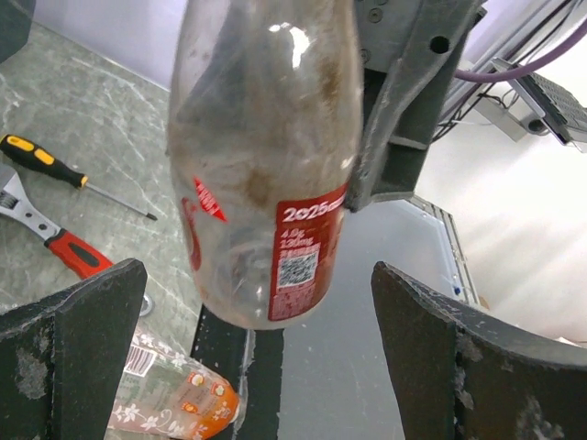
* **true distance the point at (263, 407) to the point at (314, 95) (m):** 0.434
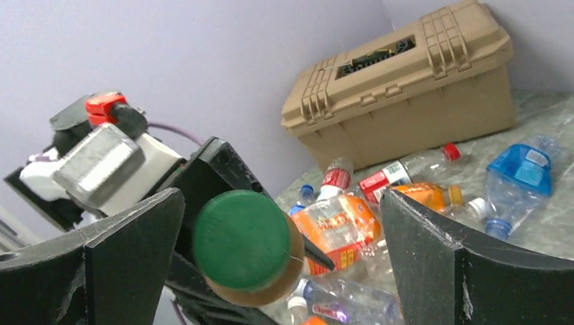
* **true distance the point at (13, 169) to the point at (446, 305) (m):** 0.847
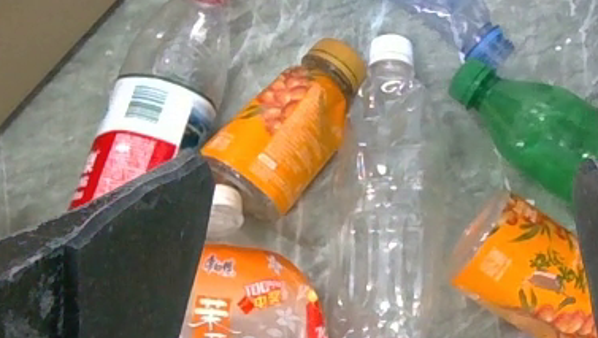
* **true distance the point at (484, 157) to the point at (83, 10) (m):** 0.288
